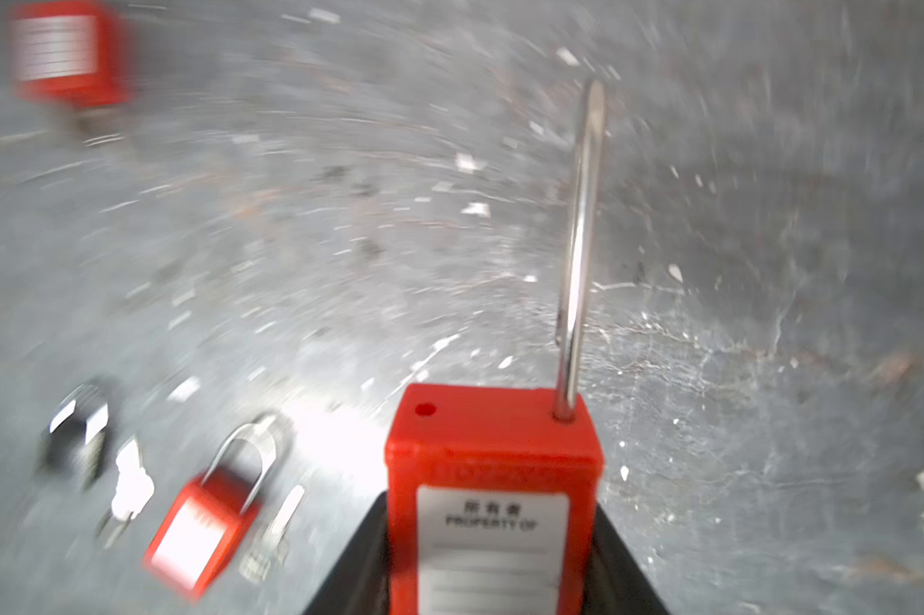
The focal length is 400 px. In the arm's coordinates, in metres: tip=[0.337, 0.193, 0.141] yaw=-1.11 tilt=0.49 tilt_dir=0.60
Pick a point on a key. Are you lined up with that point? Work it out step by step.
Key: pixel (266, 553)
Spot straight below the gripper: (480, 511)
Error right in the picture ~ -0.134 m
Error up in the picture ~ -0.095 m
Picture right, in the arm's axes = (cos(yaw), sin(yaw)) = (cos(-1.11), sin(-1.11)) = (0.445, -0.896)
Picture up, in the arm's axes = (-sin(yaw), cos(yaw)) = (0.896, 0.445)
Move = error right * picture right + error up * picture up = -0.134 * (0.445, -0.896) + (-0.095) * (0.896, 0.445) = (-0.145, 0.078) m
Target = tip + move = (0.337, 0.193) + (-0.145, 0.078) = (0.192, 0.271) m
Distance to move = sqrt((-0.145)**2 + 0.078**2) = 0.165 m
Lined up (within 0.02 m)? 0.165 >= 0.02, so no
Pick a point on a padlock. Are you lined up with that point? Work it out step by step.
Padlock: pixel (214, 510)
Spot straight below the gripper: (480, 511)
Error right in the picture ~ -0.151 m
Error up in the picture ~ -0.063 m
Picture right, in the arm's axes = (cos(yaw), sin(yaw)) = (cos(-1.11), sin(-1.11)) = (0.445, -0.896)
Picture up, in the arm's axes = (-sin(yaw), cos(yaw)) = (0.896, 0.445)
Move = error right * picture right + error up * picture up = -0.151 * (0.445, -0.896) + (-0.063) * (0.896, 0.445) = (-0.124, 0.107) m
Target = tip + move = (0.337, 0.193) + (-0.124, 0.107) = (0.213, 0.300) m
Distance to move = sqrt((-0.124)**2 + 0.107**2) = 0.164 m
Lined up (within 0.02 m)? 0.164 >= 0.02, so no
